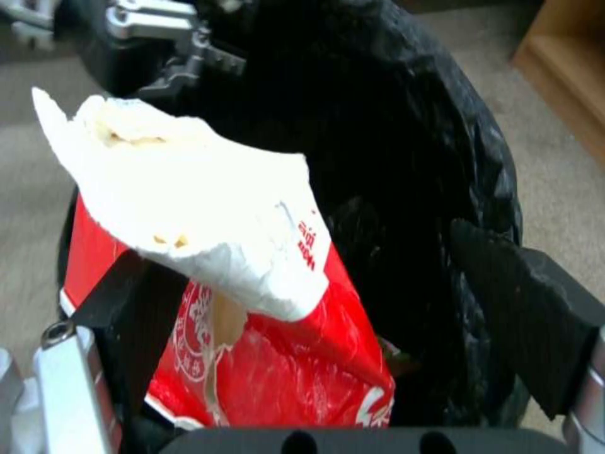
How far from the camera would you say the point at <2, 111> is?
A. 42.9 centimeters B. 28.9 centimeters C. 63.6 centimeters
C.
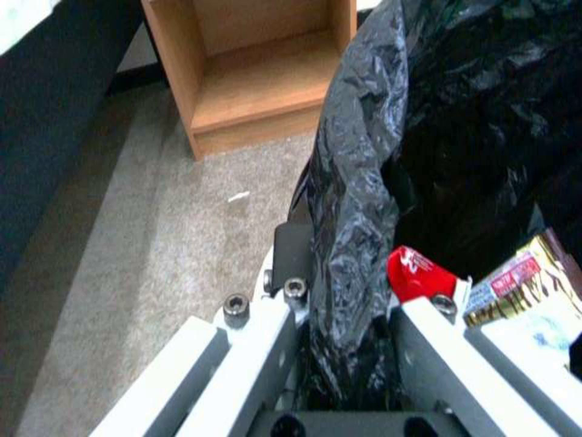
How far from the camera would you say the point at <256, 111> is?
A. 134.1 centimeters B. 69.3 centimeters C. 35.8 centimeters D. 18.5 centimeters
B.
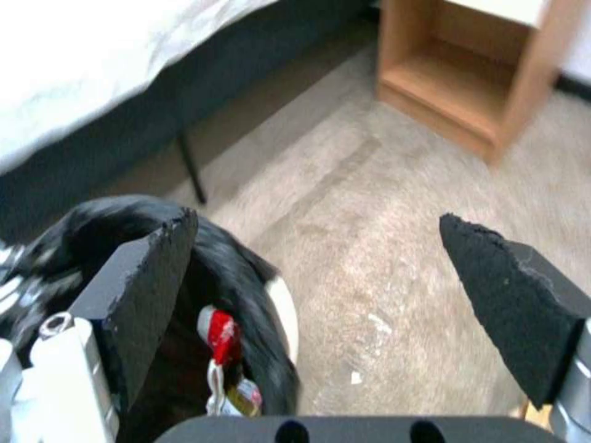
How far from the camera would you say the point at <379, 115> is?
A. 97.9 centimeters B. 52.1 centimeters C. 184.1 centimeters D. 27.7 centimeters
A.
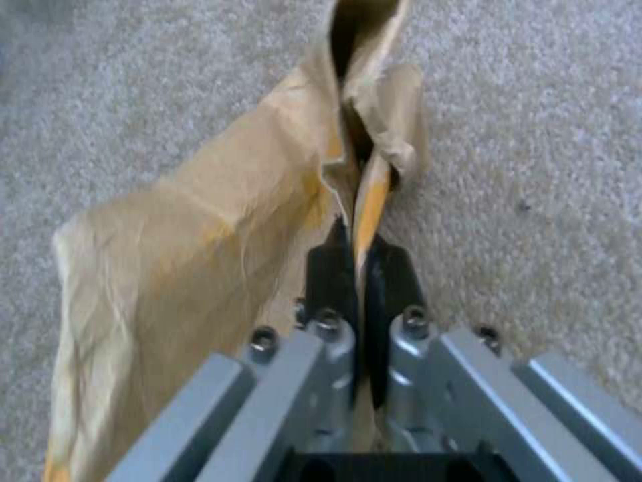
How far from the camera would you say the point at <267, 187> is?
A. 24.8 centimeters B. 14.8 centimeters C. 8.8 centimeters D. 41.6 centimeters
B.
